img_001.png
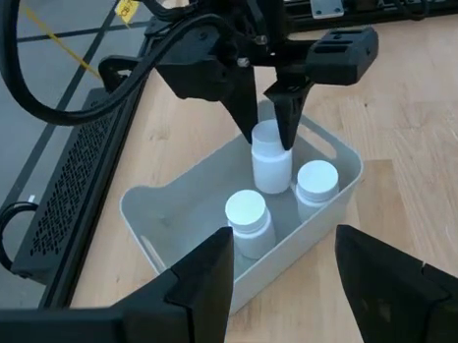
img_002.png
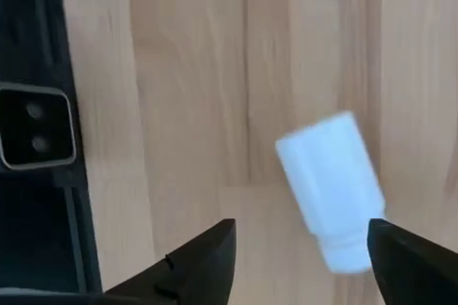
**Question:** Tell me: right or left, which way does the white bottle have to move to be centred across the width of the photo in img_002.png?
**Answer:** left

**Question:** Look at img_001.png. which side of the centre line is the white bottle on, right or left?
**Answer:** right

